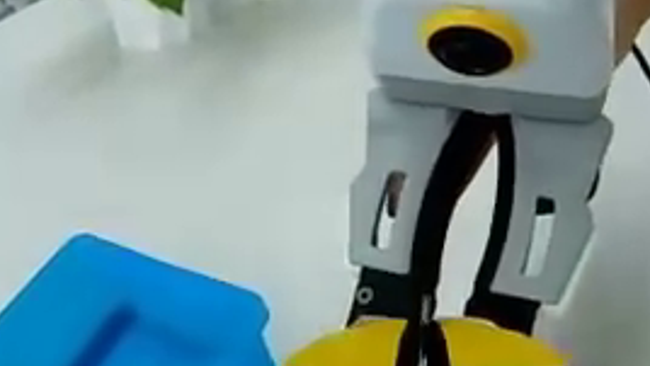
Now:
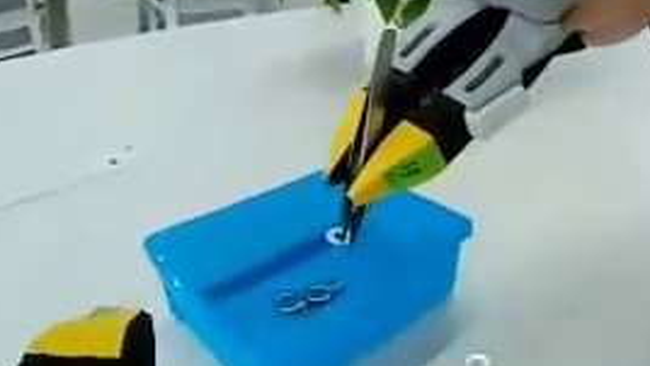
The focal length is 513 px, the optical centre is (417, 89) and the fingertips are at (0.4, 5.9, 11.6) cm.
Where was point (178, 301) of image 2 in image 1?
out of view
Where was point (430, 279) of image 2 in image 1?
out of view
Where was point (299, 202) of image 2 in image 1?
[68, 289]
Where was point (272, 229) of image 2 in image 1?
[44, 346]
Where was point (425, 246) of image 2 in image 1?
[218, 340]
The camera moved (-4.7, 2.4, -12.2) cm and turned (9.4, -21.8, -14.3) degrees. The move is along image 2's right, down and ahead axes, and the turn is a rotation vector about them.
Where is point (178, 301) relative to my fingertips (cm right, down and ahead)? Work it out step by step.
Match in image 1: out of view, so can't triangulate
Depth by eye ≈ 24.1 cm
Right of the camera ≈ -13.1 cm
Down from the camera ≈ 11.6 cm
Offset = (right, down, depth) − fingertips = (-13.1, 11.6, 24.1) − (0.4, 5.9, 11.6) = (-13.5, 5.7, 12.5) cm
If I closed now, would that point be between the fingertips? no
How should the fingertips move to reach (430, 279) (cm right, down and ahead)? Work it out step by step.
Match in image 1: out of view, so can't triangulate
Depth by eye ≈ 29.1 cm
Right of the camera ≈ 0.8 cm
Down from the camera ≈ 11.4 cm
Offset = (right, down, depth) − fingertips = (0.8, 11.4, 29.1) − (0.4, 5.9, 11.6) = (0.4, 5.5, 17.5) cm
If I closed now, would that point be between the fingertips? no
